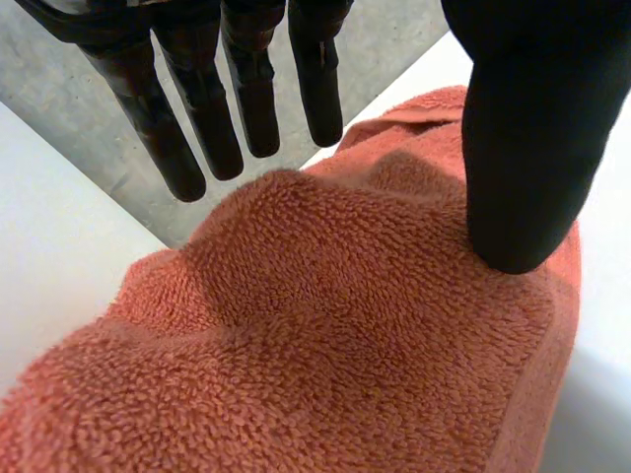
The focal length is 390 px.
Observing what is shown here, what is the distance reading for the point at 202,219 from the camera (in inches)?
19.73

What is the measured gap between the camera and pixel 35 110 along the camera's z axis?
41.9cm

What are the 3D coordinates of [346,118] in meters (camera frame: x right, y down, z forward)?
(0.040, -0.162, 0.517)

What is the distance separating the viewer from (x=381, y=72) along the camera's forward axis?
1.679 feet

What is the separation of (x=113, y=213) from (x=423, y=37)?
1.473 ft

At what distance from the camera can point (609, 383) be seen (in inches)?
6.21

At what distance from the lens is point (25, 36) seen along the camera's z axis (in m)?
0.399

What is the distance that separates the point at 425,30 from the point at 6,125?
500 mm

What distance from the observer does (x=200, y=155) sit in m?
0.482

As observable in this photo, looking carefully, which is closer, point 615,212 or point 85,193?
point 615,212

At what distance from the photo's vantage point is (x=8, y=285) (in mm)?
261

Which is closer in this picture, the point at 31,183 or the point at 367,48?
the point at 31,183

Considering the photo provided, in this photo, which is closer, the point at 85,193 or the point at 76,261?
the point at 76,261

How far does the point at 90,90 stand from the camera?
1.402ft

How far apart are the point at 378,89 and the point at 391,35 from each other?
2.69 inches

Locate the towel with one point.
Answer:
[325, 326]

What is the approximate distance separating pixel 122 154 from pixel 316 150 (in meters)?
0.239

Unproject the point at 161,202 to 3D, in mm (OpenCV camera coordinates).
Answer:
(-194, -47, 482)
